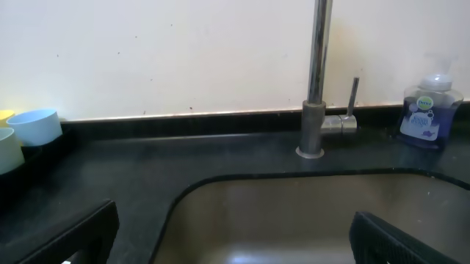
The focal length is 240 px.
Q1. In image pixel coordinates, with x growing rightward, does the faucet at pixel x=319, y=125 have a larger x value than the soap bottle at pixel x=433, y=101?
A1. no

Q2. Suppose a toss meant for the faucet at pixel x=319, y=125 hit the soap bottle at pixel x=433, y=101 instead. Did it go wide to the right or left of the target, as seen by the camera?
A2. right

